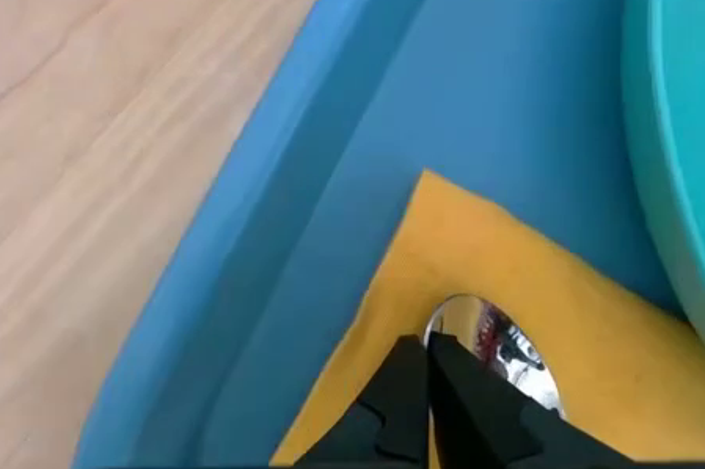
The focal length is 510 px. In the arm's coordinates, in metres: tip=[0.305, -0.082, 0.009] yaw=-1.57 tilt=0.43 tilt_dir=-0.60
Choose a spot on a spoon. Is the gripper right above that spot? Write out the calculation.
Spoon: pixel (504, 353)
Where the gripper would land: (409, 347)
Offset right in the picture ≈ 0.019 m
Offset up in the picture ≈ -0.001 m
Picture right, in the arm's axes = (cos(yaw), sin(yaw)) = (cos(-1.57), sin(-1.57)) = (0.001, -1.000)
Picture up, in the arm's axes = (-sin(yaw), cos(yaw)) = (1.000, 0.001)
Move = offset right × picture right + offset up × picture up = 0.019 × (0.001, -1.000) + (-0.001) × (1.000, 0.001) = (-0.001, -0.019) m
Target = tip + move = (0.305, -0.082) + (-0.001, -0.019) = (0.304, -0.101) m
Distance to move = √((-0.001)² + (-0.019)²) = 0.019 m
Lined up (within 0.02 m)? 0.019 < 0.02, so yes
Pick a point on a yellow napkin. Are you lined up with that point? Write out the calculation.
Yellow napkin: pixel (496, 275)
Where the gripper would land: (409, 347)
Offset right in the picture ≈ 0.021 m
Offset up in the picture ≈ 0.016 m
Picture right, in the arm's axes = (cos(yaw), sin(yaw)) = (cos(-1.57), sin(-1.57)) = (0.001, -1.000)
Picture up, in the arm's axes = (-sin(yaw), cos(yaw)) = (1.000, 0.001)
Move = offset right × picture right + offset up × picture up = 0.021 × (0.001, -1.000) + 0.016 × (1.000, 0.001) = (0.016, -0.021) m
Target = tip + move = (0.305, -0.082) + (0.016, -0.021) = (0.321, -0.103) m
Distance to move = √(0.016² + (-0.021)²) = 0.026 m
Lined up (within 0.02 m)? 0.026 ≥ 0.02, so no
